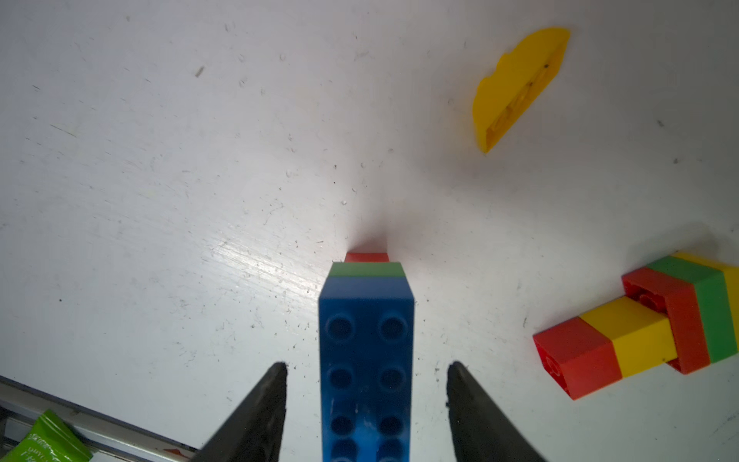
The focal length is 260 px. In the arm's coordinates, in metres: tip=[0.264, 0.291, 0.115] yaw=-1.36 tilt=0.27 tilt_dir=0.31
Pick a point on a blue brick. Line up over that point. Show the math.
Blue brick: pixel (366, 312)
Where the gripper would land: (369, 376)
Offset right in the picture ≈ -0.001 m
Offset up in the picture ≈ 0.027 m
Picture right, in the arm's axes = (cos(yaw), sin(yaw)) = (cos(-1.36), sin(-1.36)) = (0.209, -0.978)
Picture up, in the arm's axes = (-sin(yaw), cos(yaw)) = (0.978, 0.209)
Move = offset right × picture right + offset up × picture up = -0.001 × (0.209, -0.978) + 0.027 × (0.978, 0.209) = (0.026, 0.007) m
New position = tip + move = (0.264, 0.291) + (0.026, 0.007) = (0.290, 0.298) m
Length of the move = √(0.026² + 0.007²) = 0.027 m
Lined up already (within 0.02 m)? 0.027 ≥ 0.02, so no
